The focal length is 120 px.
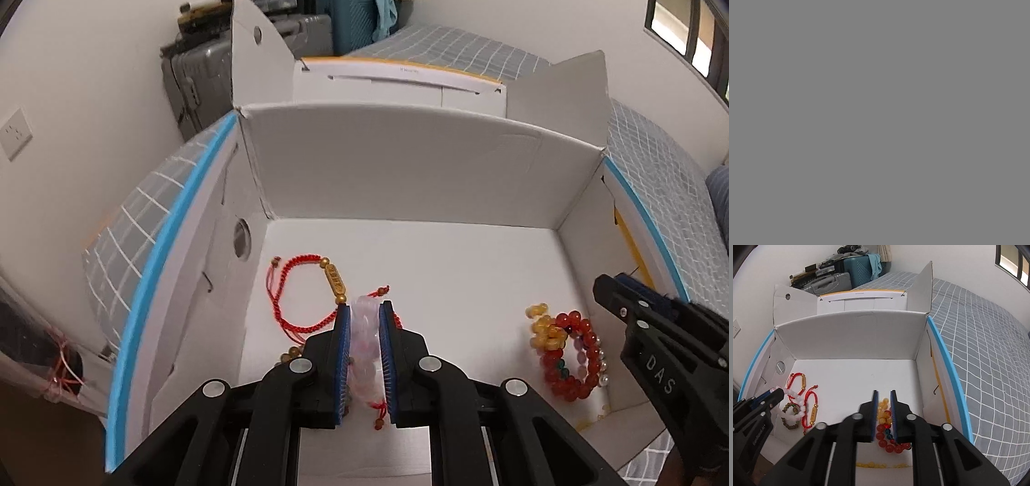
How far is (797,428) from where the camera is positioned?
167mm

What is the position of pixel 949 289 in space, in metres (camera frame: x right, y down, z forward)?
(0.506, -0.574, 0.632)

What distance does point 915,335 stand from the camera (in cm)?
21.0

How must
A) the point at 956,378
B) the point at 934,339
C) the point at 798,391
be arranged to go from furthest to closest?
the point at 798,391
the point at 934,339
the point at 956,378

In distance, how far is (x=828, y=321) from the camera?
0.19 metres

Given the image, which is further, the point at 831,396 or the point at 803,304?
the point at 803,304

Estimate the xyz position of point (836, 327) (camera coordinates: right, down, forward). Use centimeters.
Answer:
(-8.3, -7.0, 19.8)

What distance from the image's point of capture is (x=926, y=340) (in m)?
0.18

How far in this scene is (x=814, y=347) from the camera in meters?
0.24

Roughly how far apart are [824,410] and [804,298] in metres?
0.34

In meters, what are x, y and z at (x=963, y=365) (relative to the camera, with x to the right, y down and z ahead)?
(0.211, 0.000, 0.251)

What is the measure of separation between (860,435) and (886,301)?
410 mm

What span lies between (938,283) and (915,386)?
90.2cm

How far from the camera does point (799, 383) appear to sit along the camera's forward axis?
0.750 ft

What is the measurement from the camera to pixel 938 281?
69.7cm

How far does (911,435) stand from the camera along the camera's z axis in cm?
6.3

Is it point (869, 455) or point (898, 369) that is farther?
point (898, 369)

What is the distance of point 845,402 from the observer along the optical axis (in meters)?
0.21

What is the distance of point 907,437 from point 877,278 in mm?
1081

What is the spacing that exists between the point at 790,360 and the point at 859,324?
0.736 ft

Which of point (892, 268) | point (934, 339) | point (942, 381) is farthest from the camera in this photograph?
point (892, 268)

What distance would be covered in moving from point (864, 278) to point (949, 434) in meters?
1.01

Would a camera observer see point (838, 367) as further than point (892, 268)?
No
